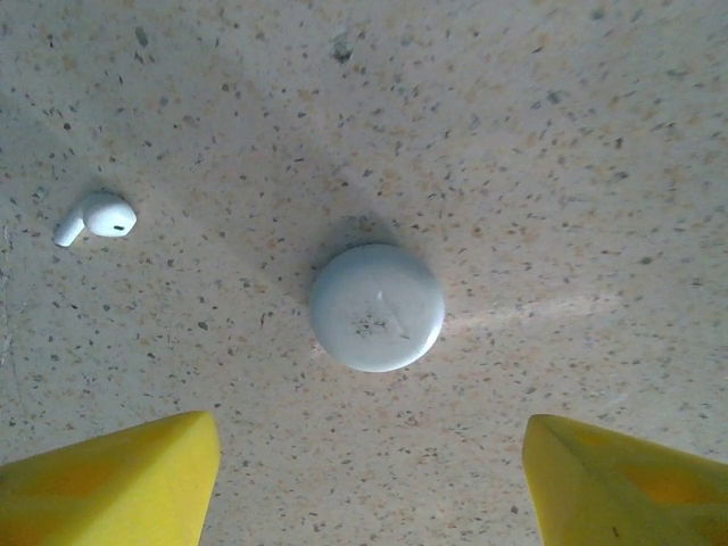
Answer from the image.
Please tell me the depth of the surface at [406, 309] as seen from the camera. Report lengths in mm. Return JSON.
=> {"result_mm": 156}
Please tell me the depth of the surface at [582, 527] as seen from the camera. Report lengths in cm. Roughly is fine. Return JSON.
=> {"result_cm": 7}
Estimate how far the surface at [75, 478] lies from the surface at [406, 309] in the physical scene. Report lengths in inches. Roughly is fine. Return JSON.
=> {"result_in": 4}
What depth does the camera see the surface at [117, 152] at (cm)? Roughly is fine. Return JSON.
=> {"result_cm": 15}
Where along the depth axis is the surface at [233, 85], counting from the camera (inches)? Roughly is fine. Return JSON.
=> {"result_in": 6}
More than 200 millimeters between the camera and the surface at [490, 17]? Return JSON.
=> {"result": false}
